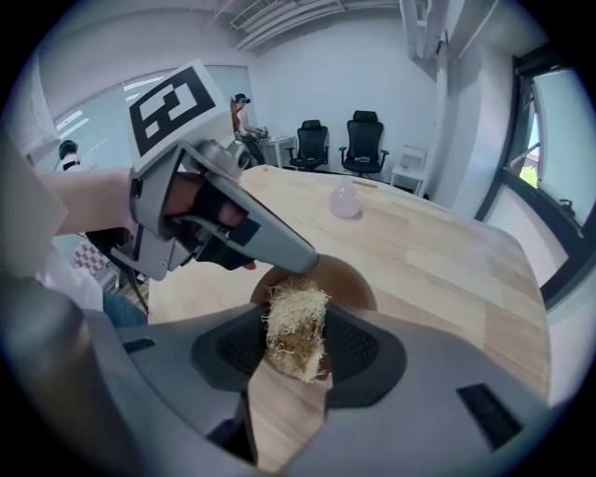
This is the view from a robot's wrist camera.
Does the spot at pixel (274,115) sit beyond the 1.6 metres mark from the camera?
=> yes
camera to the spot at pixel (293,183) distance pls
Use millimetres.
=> 541 millimetres
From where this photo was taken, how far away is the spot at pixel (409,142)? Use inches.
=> 57.0 inches
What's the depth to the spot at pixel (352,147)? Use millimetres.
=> 1837 millimetres
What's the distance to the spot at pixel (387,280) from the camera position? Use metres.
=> 0.203 metres
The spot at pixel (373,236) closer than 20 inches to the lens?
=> yes
